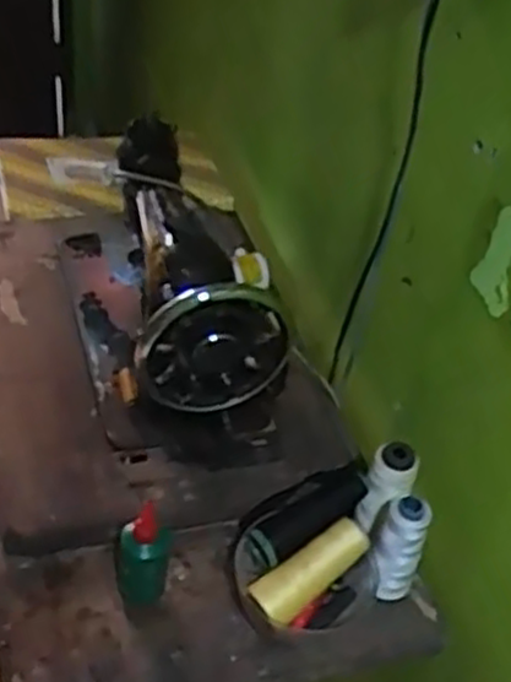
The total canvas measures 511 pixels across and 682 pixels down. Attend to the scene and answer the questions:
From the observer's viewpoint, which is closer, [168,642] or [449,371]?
[168,642]

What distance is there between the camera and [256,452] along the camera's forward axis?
90.3cm

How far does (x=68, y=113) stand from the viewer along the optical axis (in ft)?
8.914

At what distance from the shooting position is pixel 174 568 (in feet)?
2.613

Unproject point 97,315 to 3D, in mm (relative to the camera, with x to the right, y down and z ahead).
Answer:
(-183, -29, 1024)

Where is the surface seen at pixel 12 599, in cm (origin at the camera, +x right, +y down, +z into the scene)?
(-21.2, 22.5, 75.5)

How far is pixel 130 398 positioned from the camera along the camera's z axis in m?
0.919

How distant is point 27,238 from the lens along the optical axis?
1139mm

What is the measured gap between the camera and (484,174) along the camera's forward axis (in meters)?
0.748

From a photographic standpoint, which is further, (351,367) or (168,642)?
(351,367)

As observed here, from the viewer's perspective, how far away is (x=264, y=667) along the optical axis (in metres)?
0.731

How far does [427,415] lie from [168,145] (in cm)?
38.7

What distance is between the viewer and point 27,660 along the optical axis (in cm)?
71.5

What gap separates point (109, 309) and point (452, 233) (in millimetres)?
438

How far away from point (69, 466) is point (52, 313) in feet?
0.815

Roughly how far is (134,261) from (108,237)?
0.089m

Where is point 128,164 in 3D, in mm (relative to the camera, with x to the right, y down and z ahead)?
(-135, -185, 944)

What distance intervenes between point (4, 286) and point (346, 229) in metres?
0.422

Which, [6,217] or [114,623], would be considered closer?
[114,623]

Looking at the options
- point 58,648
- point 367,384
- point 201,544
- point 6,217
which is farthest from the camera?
point 6,217

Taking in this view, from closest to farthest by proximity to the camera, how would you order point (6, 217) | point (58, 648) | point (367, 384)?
point (58, 648)
point (367, 384)
point (6, 217)

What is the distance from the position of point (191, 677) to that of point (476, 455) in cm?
33.0

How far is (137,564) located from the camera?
759mm
